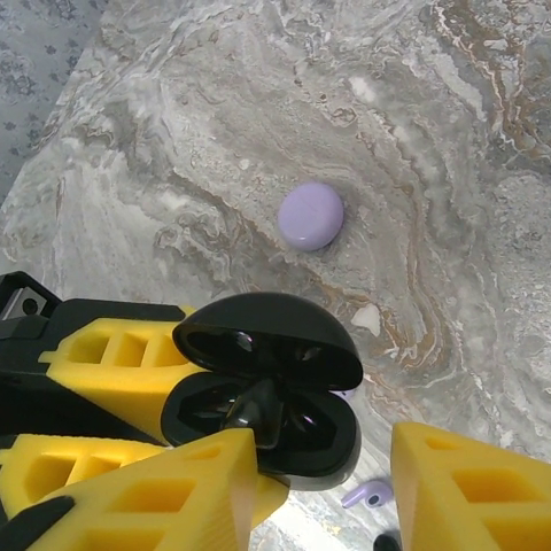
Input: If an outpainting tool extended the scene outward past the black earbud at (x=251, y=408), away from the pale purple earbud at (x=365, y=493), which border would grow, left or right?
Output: left
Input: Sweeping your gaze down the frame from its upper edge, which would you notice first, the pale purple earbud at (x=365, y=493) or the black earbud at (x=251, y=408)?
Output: the black earbud
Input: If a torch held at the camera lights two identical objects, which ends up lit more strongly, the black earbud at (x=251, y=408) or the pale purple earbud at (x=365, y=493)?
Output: the black earbud
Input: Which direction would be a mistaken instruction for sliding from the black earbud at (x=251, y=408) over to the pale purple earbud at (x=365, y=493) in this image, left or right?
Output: left
